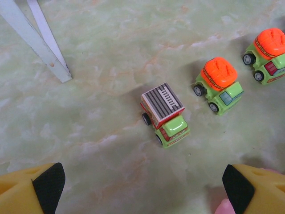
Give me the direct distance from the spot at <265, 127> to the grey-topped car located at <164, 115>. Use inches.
Around 4.5 inches.
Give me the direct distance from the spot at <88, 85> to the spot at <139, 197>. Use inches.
Around 4.9 inches.
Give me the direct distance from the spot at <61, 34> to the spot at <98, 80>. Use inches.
Around 3.2 inches.
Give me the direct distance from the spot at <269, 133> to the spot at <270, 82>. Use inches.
Around 2.4 inches.
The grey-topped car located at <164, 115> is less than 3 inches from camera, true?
no
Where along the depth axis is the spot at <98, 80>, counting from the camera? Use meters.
Roughly 0.194 meters.
